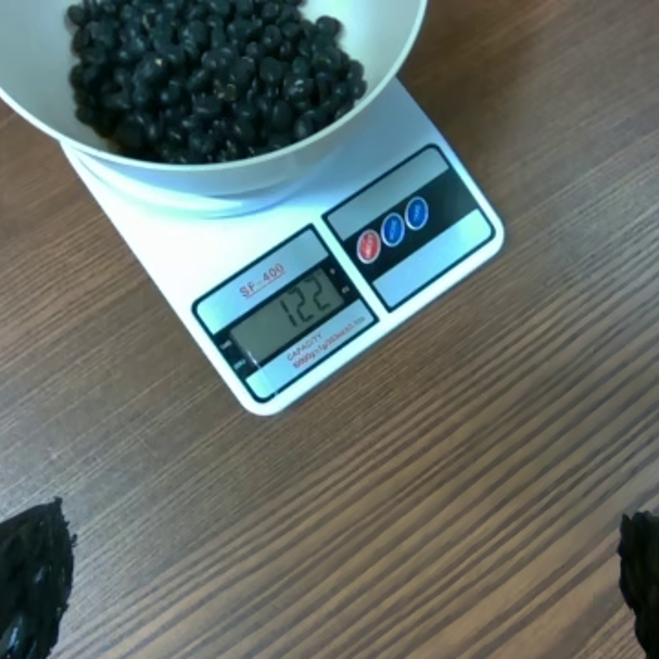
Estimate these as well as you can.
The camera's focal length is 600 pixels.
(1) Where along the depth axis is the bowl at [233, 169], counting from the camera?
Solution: 19.5 cm
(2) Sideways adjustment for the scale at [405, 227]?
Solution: 2.1 cm right
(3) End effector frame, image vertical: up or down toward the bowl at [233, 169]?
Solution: Up
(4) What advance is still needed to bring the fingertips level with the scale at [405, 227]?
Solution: 20.4 cm
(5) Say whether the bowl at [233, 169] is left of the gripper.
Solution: Yes
